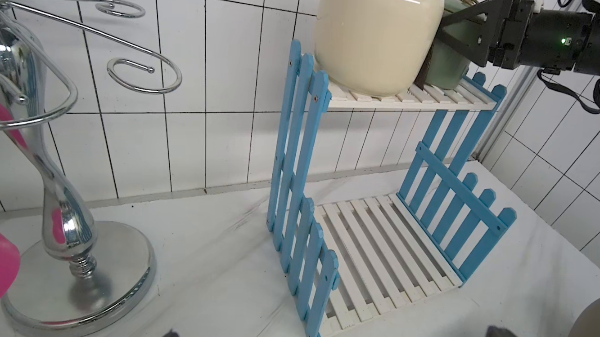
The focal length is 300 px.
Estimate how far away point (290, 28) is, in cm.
46.9
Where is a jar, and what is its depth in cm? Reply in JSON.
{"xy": [382, 0], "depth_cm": 26.4}
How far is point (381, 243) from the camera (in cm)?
53.2
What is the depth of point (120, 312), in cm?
35.1
